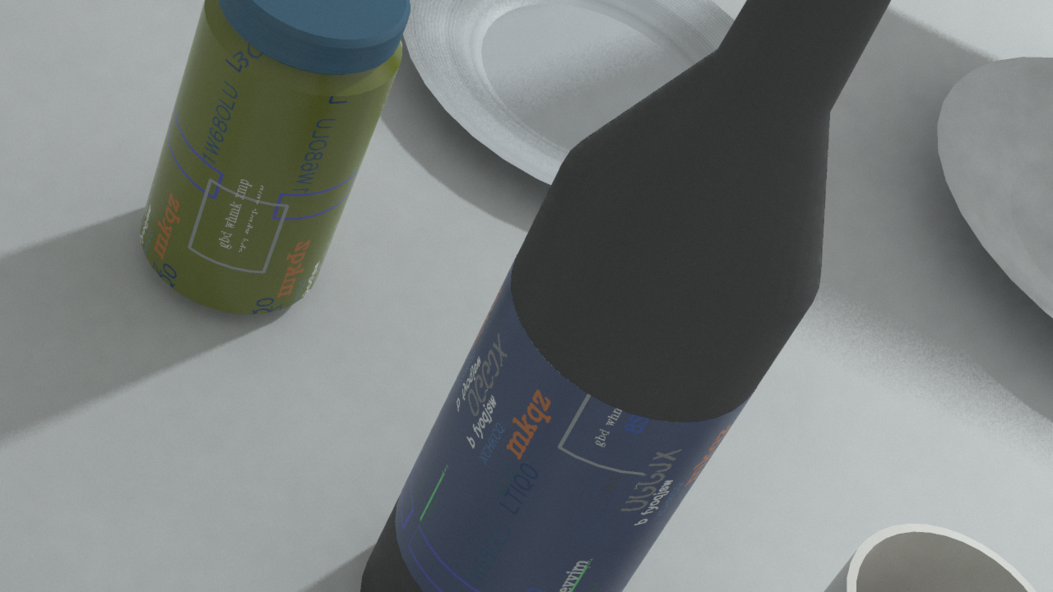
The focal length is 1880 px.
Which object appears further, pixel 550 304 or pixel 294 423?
pixel 294 423

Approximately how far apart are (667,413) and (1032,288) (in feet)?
1.23

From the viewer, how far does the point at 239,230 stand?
64.1cm

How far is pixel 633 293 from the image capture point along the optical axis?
0.47m

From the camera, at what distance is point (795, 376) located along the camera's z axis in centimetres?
75.9

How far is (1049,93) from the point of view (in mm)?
942

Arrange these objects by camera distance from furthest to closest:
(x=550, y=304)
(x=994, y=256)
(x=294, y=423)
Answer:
1. (x=994, y=256)
2. (x=294, y=423)
3. (x=550, y=304)

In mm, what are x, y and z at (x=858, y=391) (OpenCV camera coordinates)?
(135, 39, 766)

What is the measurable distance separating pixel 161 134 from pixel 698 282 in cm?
32.4

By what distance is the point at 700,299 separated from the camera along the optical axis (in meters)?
0.47

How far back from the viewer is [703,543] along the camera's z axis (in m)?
0.68

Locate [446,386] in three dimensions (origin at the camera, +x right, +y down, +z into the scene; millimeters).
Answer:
(-29, 33, 690)

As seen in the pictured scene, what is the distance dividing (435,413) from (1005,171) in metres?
0.36

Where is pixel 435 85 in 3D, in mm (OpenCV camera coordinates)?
(-38, -88, 783)

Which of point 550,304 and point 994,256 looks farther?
point 994,256

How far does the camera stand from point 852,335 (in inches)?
31.06

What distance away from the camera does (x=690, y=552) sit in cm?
67.6

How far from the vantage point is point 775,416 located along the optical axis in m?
0.74

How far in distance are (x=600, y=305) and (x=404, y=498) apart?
13.3 cm

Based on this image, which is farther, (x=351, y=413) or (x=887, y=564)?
(x=351, y=413)

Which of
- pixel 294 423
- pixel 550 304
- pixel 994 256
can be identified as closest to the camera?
pixel 550 304

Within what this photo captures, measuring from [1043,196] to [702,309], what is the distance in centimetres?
47.8

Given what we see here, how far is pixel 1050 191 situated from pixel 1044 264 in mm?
58
